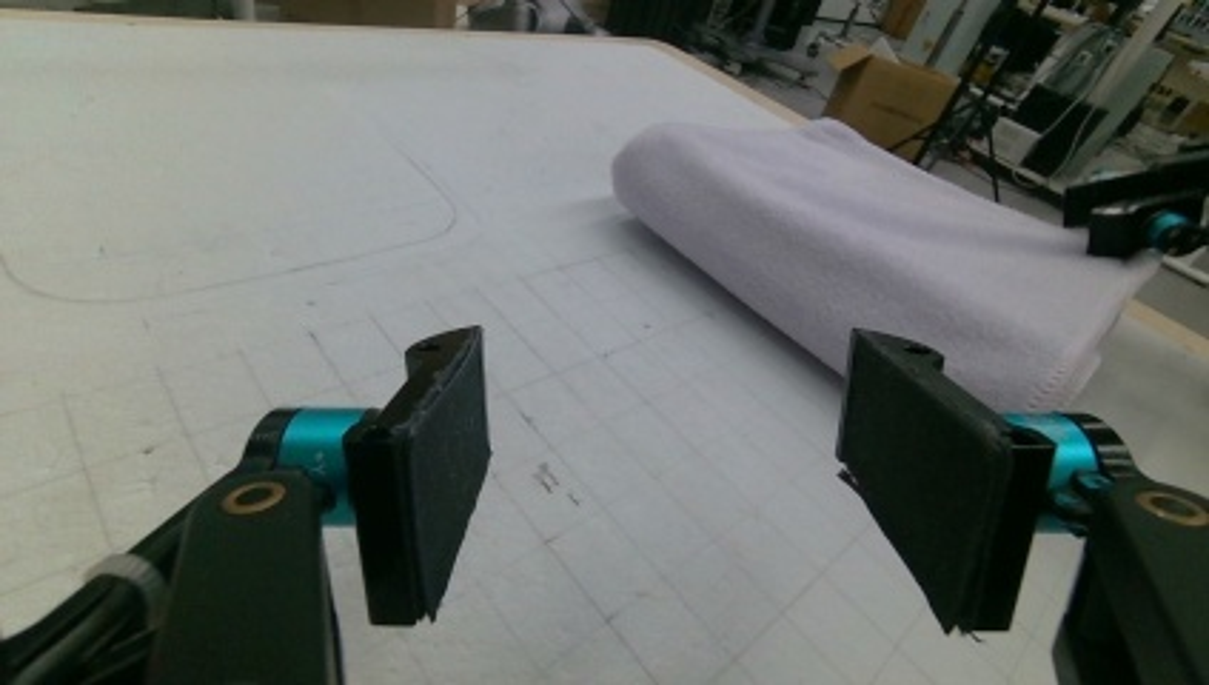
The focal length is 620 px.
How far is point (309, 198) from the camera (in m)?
0.24
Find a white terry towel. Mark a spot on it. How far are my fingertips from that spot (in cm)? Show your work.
Where the fingertips would meet: pixel (657, 383), depth ≈ 11.4 cm
White terry towel: pixel (842, 238), depth ≈ 22.7 cm
Forward = object depth - fingertip depth = 22.7 - 11.4 = 11.3 cm
Right of the fingertips ≈ 7.8 cm
Down from the fingertips ≈ -4.6 cm
Straight-line distance = sqrt(forward^2 + right^2 + down^2) = sqrt(11.3^2 + 7.8^2 + (-4.6)^2) = 14.5 cm
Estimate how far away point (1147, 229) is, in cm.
26.6
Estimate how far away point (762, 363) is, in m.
0.23
